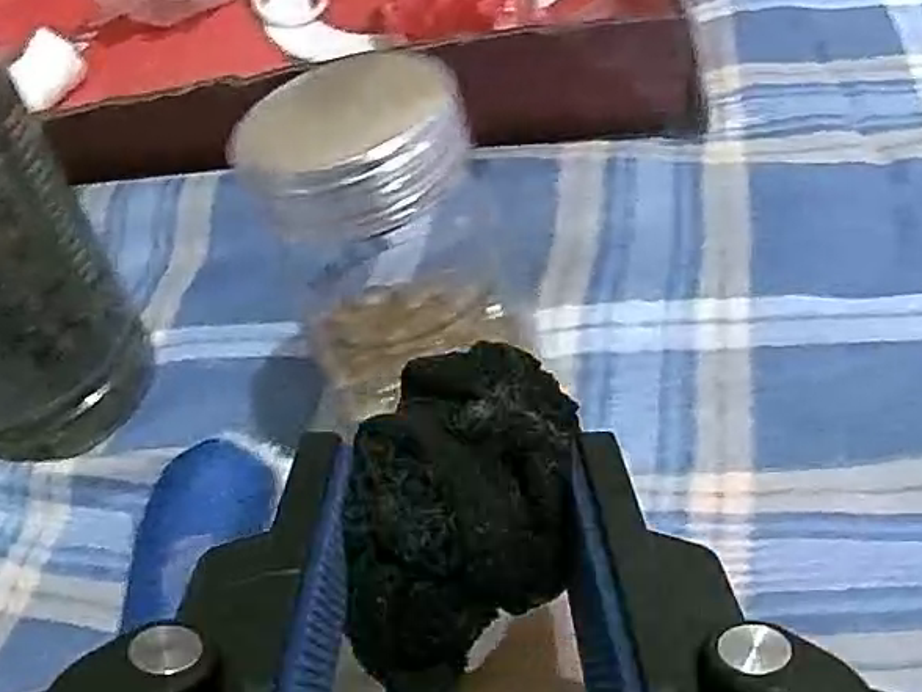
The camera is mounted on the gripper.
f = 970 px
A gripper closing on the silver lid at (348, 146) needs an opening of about 3.8cm.
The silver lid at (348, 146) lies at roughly 15.5cm from the camera.
